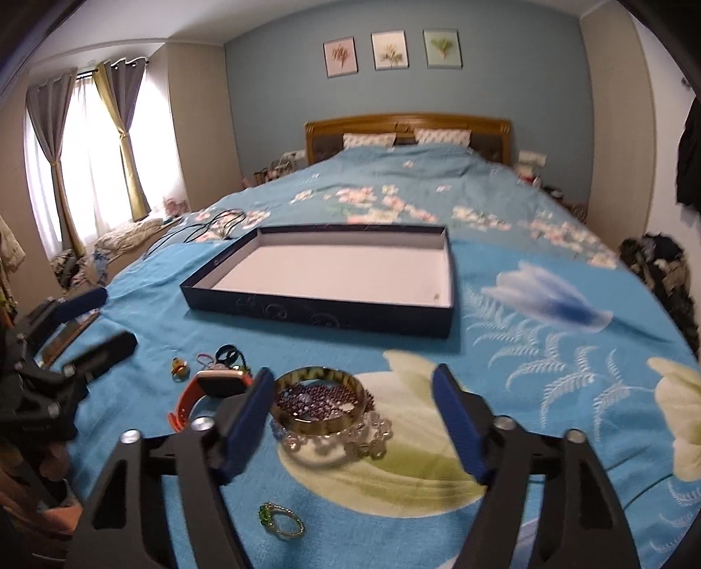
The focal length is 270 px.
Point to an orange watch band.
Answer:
(197,394)

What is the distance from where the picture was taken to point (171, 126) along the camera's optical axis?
1.644 meters

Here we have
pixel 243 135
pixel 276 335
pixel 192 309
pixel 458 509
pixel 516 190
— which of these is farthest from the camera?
pixel 243 135

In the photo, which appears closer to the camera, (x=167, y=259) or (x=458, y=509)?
(x=458, y=509)

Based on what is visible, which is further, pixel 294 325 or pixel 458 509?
pixel 294 325

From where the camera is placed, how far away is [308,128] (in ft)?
6.913

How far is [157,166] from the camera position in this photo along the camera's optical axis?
1.867 meters

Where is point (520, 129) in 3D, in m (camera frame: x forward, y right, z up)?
(1.543, 1.384, 1.432)

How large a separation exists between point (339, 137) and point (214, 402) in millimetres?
2408

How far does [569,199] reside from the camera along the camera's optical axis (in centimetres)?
168.5

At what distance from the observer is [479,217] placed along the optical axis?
752mm

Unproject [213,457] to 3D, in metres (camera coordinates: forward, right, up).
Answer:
(0.059, -0.039, -0.043)

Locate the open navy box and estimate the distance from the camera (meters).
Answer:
[316,315], 0.235 meters

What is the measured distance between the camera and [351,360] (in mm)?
204

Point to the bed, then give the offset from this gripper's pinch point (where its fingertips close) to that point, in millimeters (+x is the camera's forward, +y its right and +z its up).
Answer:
(548, 381), offset (27, 146, -22)

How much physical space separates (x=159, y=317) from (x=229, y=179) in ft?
9.345

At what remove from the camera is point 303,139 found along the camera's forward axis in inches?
88.30

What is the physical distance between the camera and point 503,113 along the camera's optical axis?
1523 millimetres

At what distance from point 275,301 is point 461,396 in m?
0.189

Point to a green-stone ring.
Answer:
(281, 519)

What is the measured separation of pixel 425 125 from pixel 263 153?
167.9 centimetres
